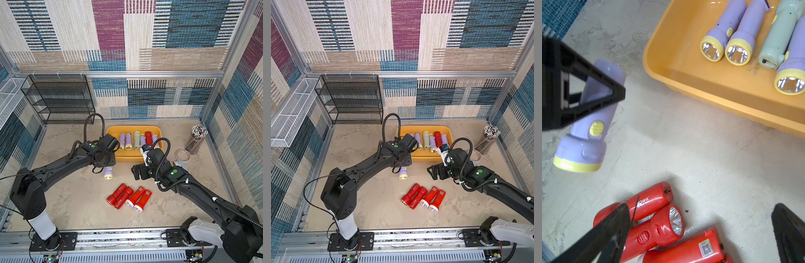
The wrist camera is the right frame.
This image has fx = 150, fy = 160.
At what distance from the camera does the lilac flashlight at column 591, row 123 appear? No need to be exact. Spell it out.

one hundred seventy-three millimetres

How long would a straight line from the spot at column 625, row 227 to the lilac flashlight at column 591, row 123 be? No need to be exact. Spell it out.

one hundred eleven millimetres

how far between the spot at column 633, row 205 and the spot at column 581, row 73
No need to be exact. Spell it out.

one hundred eighty-one millimetres

